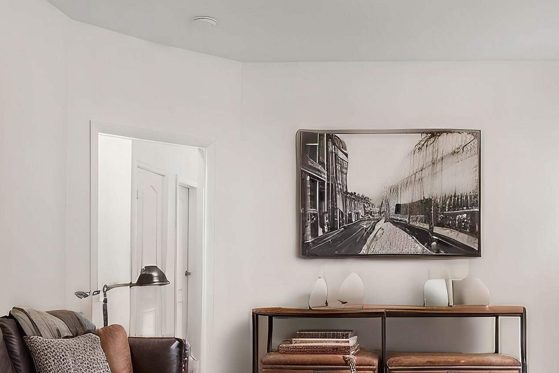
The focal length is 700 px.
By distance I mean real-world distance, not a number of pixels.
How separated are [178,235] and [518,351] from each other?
2.89 meters

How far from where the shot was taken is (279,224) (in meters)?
5.35

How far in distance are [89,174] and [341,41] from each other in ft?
6.20

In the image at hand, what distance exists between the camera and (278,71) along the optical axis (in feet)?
18.0

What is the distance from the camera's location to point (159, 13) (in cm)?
454

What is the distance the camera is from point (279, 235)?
210 inches

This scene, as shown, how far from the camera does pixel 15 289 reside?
3915 mm

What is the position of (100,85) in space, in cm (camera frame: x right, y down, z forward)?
(-113, -64, 483)

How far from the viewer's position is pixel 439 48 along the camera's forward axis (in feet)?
16.4

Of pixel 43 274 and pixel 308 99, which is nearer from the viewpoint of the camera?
pixel 43 274

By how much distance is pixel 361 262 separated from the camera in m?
5.25

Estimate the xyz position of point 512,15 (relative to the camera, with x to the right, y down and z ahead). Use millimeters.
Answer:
(1433, -1043, 4290)

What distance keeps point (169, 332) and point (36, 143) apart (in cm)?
220

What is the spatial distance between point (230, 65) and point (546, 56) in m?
2.34

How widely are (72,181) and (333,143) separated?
6.11 feet

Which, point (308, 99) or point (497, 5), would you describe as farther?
point (308, 99)

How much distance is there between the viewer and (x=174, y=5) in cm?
440

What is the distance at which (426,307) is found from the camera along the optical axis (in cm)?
484

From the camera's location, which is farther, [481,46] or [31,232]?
[481,46]

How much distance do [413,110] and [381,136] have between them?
1.03 feet

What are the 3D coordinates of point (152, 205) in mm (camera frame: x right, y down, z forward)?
(-997, 166, 5851)
